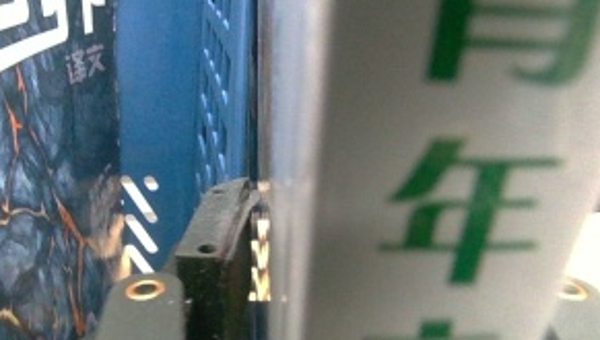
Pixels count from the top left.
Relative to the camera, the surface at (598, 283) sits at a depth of 45 centimeters.
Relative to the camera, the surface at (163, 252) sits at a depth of 24 centimeters.
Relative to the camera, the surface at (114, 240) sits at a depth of 20 centimeters.
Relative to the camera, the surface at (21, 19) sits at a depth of 12 centimeters.
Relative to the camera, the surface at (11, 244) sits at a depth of 10 centimeters.
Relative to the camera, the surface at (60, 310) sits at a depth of 13 centimeters.
